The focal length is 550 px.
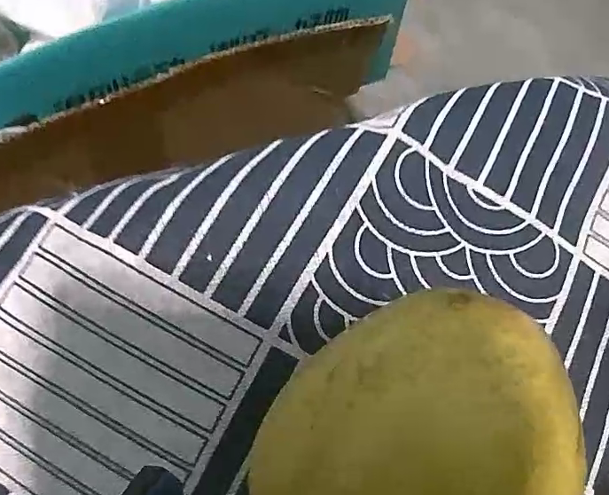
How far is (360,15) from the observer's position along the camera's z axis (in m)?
0.328

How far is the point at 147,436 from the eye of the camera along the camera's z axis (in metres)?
0.136

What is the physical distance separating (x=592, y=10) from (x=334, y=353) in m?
1.158

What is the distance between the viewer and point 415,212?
160 millimetres

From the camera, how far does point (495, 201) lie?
16.5cm

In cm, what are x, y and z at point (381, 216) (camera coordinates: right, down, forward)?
(2.2, -0.9, 15.8)

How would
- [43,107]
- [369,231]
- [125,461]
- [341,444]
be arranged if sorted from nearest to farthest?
[341,444], [125,461], [369,231], [43,107]

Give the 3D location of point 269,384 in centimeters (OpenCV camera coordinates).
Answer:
(-1.0, 3.7, 14.5)

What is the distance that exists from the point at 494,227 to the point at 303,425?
9.9 cm

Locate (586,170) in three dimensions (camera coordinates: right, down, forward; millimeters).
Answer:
(99, -30, 175)

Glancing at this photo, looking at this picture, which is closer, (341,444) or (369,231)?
(341,444)

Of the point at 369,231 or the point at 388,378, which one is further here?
the point at 369,231

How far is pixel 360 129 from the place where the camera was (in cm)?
16.7

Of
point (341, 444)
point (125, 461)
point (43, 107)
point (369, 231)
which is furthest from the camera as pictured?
point (43, 107)

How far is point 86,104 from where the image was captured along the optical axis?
0.279 metres

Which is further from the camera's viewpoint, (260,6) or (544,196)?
(260,6)

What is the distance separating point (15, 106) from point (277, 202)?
0.193 meters

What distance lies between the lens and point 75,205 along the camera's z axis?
0.503 feet

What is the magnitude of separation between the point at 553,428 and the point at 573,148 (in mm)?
123

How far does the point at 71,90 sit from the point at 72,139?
0.033 meters

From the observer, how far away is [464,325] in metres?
0.098

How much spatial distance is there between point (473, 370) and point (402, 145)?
0.299 feet

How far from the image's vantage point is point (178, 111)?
32.1 cm
